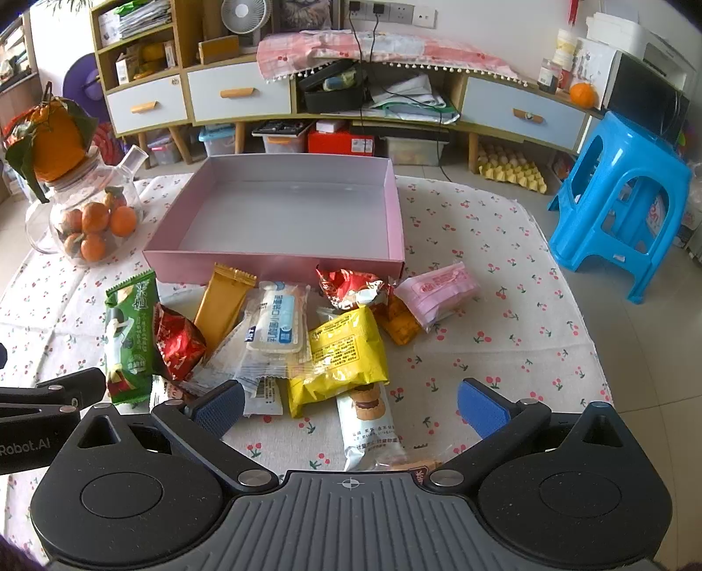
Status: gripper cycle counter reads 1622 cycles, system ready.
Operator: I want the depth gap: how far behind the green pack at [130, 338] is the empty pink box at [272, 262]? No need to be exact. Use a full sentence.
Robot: From the camera, the empty pink box at [272, 262] is more distant than the green pack at [130, 338] by 7 centimeters.
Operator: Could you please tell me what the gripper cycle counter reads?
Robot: The gripper cycle counter reads 1622 cycles.
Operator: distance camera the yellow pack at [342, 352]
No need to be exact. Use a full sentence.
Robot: Measured from the camera, the yellow pack at [342, 352] is 21 centimeters away.
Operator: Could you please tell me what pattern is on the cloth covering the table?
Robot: The cloth is white with a scattered print of small red motifs.
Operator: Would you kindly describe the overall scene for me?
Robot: An assortment of wrapped snacks lies on a cloth-covered table in front of an empty open box, with a black robotic gripper in the foreground. A glass jug of orange fruit stands to the left. Behind the table there are drawers, storage containers and a stool.
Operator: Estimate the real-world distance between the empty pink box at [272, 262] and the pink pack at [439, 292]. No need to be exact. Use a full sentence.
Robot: The real-world distance between the empty pink box at [272, 262] and the pink pack at [439, 292] is approximately 14 centimeters.
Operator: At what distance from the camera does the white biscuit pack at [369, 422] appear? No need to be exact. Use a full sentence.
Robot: The white biscuit pack at [369, 422] is at a depth of 21 centimeters.
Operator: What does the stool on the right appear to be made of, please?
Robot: Blue plastic
